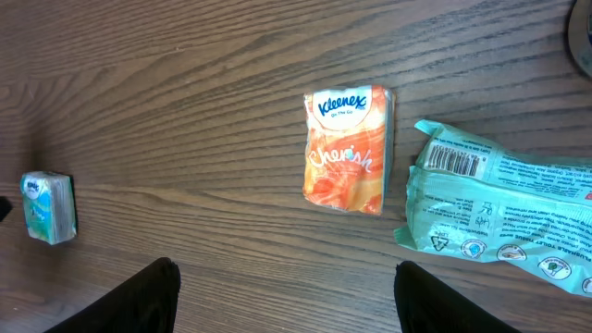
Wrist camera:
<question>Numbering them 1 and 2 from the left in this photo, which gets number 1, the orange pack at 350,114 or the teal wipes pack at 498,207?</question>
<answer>the orange pack</answer>
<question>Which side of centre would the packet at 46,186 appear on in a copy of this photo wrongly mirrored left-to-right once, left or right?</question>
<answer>right</answer>
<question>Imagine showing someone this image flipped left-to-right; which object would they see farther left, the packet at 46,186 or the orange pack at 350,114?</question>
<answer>the orange pack</answer>
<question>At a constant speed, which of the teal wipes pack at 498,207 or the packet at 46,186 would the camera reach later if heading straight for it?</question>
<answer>the packet</answer>
